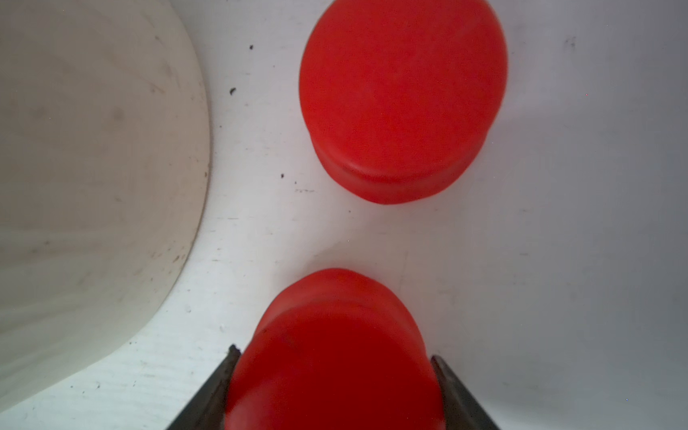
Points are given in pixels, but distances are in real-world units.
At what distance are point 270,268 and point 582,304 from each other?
4.74 inches

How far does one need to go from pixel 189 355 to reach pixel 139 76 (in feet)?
0.372

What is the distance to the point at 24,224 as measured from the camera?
0.062 metres

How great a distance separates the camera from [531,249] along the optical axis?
0.103 metres

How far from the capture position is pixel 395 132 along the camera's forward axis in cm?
8.4

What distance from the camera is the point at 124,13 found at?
3.47 inches

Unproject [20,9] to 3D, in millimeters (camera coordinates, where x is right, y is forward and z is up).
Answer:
(-73, 58, 43)

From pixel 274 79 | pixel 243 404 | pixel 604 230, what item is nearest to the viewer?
pixel 243 404

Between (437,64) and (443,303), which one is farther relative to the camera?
(443,303)

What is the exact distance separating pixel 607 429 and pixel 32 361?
7.52 inches

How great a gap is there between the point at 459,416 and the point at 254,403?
5.4 centimetres

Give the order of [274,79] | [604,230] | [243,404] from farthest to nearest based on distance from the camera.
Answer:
[274,79] > [604,230] > [243,404]

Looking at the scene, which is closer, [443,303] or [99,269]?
[99,269]

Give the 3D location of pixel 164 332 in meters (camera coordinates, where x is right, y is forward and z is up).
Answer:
(-0.089, 0.130, -0.054)

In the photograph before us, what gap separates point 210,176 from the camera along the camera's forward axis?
127 mm

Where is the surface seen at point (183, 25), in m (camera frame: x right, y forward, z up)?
(-0.077, 0.127, 0.084)

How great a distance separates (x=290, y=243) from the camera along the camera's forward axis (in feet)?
0.391

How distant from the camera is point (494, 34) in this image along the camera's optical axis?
0.265 feet

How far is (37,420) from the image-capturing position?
142mm

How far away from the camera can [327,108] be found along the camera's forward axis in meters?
0.087

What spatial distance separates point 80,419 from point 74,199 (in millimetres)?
139

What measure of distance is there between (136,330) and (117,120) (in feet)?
0.314
